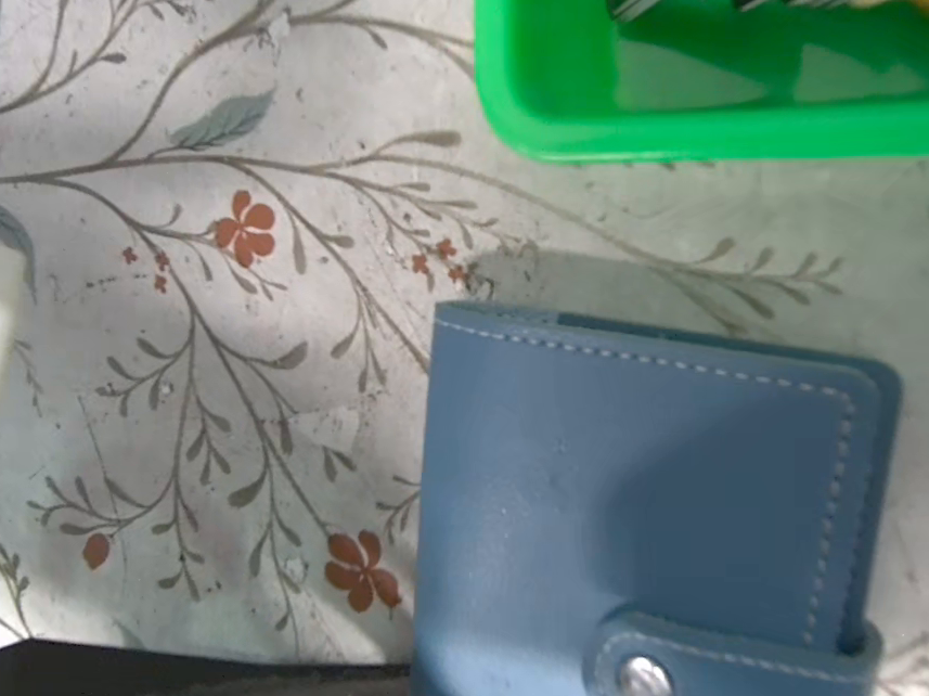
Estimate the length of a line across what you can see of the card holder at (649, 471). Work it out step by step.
Physical span ≈ 7.7 cm
Edge pixels: (417, 634), (875, 671)
Span in pixels = sqrt((875 - 417)^2 + (671 - 634)^2) = 459 px
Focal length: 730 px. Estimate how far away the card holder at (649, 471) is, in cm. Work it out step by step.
Depth = focal length * physical span / span in pixels = 730 * 7.7 / 459 = 12.2 cm
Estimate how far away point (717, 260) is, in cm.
12.7
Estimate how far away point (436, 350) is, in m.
0.128
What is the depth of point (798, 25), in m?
0.116
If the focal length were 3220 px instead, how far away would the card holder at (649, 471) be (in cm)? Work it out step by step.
Depth = focal length * physical span / span in pixels = 3220 * 7.7 / 459 = 54.0 cm
